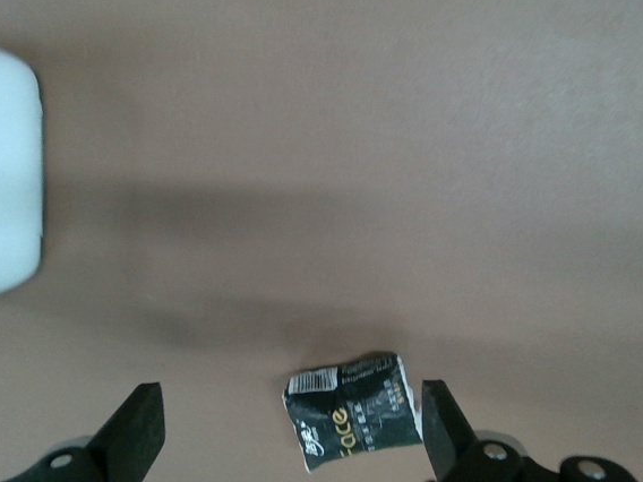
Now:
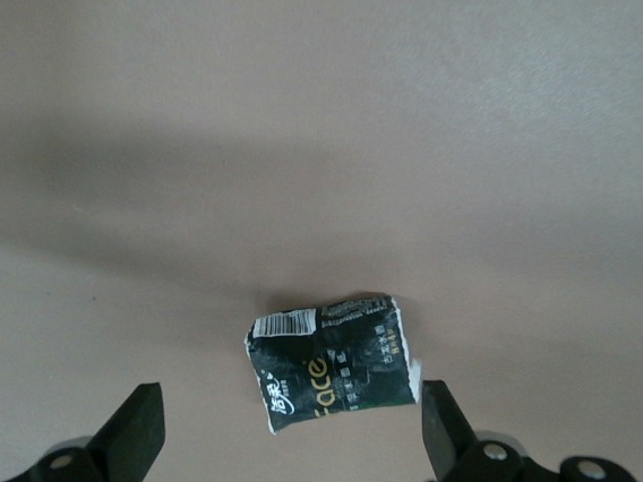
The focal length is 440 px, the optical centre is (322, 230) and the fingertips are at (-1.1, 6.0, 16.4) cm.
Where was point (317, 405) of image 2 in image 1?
[342, 447]
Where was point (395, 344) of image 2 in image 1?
[400, 395]
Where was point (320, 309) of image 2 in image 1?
[341, 367]
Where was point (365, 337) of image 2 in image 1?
[375, 390]
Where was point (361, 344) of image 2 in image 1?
[373, 396]
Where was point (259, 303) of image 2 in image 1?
[293, 365]
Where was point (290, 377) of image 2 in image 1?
[319, 424]
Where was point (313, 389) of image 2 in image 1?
[337, 434]
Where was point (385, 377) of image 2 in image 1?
[394, 422]
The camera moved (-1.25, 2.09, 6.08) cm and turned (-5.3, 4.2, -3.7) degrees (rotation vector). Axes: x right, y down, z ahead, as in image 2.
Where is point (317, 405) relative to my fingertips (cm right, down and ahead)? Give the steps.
Same point in image 1: (342, 447)
Lens distortion: small
Corrected for the turn = (342, 447) rotated by (5.3, -4.2, 3.7) degrees = (297, 398)
Shift in x = 297 − 317 = -20 px
Pixels from centre = 297 − 322 = -25 px
Depth = (focal length × move right − pixels from centre × move ahead) / shift = (440 × (-1.25) − (-25) × 6.08) / (-20) = (-550 − (-152)) / (-20) = -398 / (-20) = 19.9 cm
Right of the camera = (x − centre x) × depth / focal length = (317 − 322) × 19.9 / 440 = -0.2 cm
Down from the camera = (y − centre y) × depth / focal length = (405 − 230) × 19.9 / 440 = 7.9 cm
Offset = (right, down, depth) − fingertips = (-0.2, 7.9, 19.9) − (-1.1, 6.0, 16.4) = (0.9, 1.9, 3.5) cm
Between the fingers? no
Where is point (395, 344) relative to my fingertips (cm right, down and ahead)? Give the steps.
Same point in image 1: (400, 395)
Lens distortion: small
Corrected for the turn = (400, 395) rotated by (5.3, -4.2, 3.7) degrees = (356, 352)
Shift in x = 356 − 395 = -39 px
Pixels from centre = 356 − 322 = 34 px
Depth = (focal length × move right − pixels from centre × move ahead) / shift = (440 × (-1.25) − 34 × 6.08) / (-39) = (-550 − 206.72) / (-39) = -756.72 / (-39) = 19.4 cm
Right of the camera = (x − centre x) × depth / focal length = (395 − 322) × 19.4 / 440 = 3.2 cm
Down from the camera = (y − centre y) × depth / focal length = (344 − 230) × 19.4 / 440 = 5.0 cm
Offset = (right, down, depth) − fingertips = (3.2, 5.0, 19.4) − (-1.1, 6.0, 16.4) = (4.3, -1.0, 3.0) cm
Between the fingers? no
